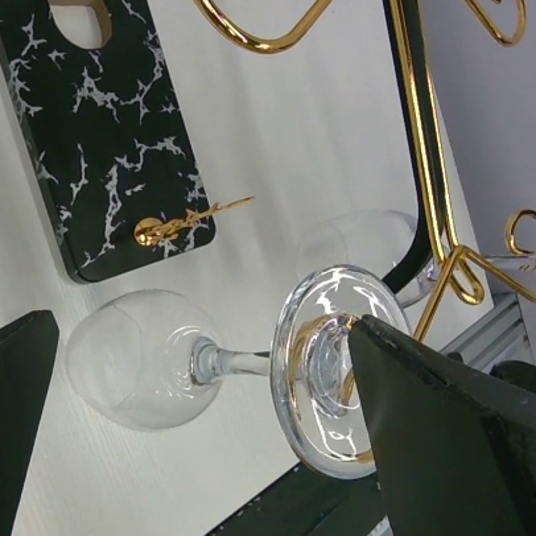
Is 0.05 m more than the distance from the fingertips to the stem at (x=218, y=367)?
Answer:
no
